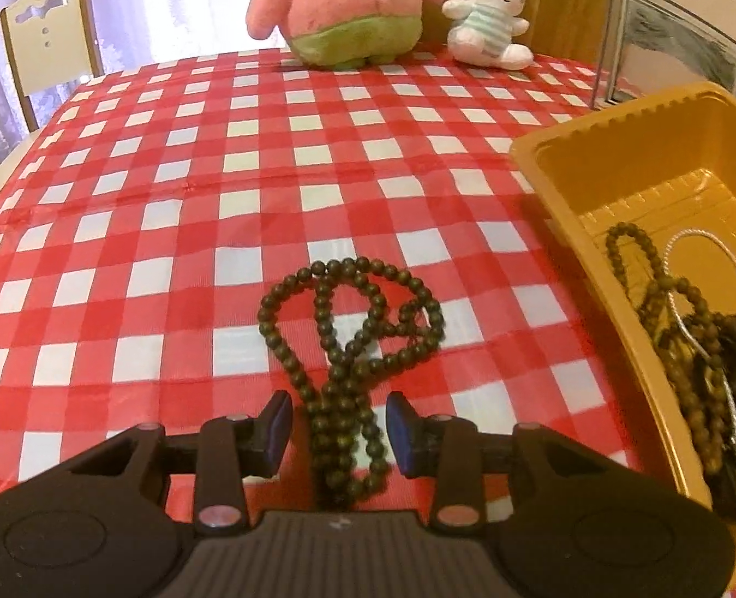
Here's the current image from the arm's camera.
Input: What's the z-distance of the spot at (593, 539) from the camera? Use a full sentence.
Output: The photo places the spot at (593, 539) at a depth of 0.049 metres.
Input: Which one's nearer, the spot at (511, 329) or the spot at (163, 46)? Use a full sentence.
Output: When the spot at (511, 329) and the spot at (163, 46) are compared by distance to the camera, the closer is the spot at (511, 329).
Input: is the spot at (133, 385) more distant from the lens than the spot at (266, 248)
(yes/no)
Output: no
Input: Find the difference in distance from the camera, the spot at (242, 82) versus the spot at (349, 234). Use a full sentence.
Output: The distance from the camera to the spot at (242, 82) exceeds that to the spot at (349, 234) by 0.130 metres.
Input: If you stretched a string from the spot at (511, 329) straight to the spot at (163, 46), how long would it be? Use a full sentence.
Output: The straight-line distance between the spot at (511, 329) and the spot at (163, 46) is 1.373 metres.
